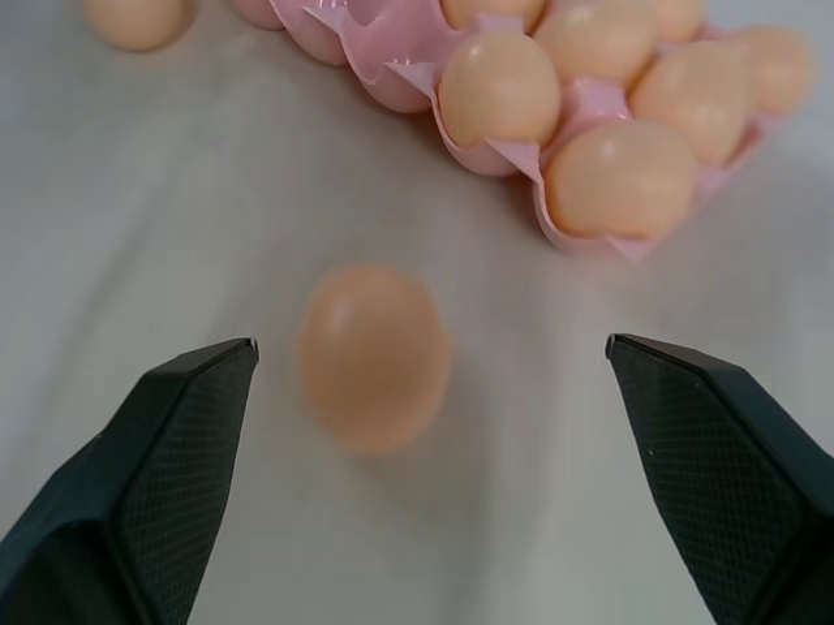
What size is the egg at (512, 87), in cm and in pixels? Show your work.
Physical size ≈ 3.8 cm
Edges: (438, 91), (557, 85)
Size in the image = sqrt((557 - 438)^2 + (91 - 85)^2) = 119 px
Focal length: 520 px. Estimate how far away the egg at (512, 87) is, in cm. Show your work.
Distance = focal length * physical size / size in the image = 520 * 3.8 / 119 = 16.6 cm
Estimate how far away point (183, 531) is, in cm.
6.9
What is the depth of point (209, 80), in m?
0.213
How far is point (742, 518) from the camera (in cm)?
6.4
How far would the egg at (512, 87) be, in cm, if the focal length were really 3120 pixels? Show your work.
Distance = focal length * physical size / size in the image = 3120 * 3.8 / 119 = 99.6 cm
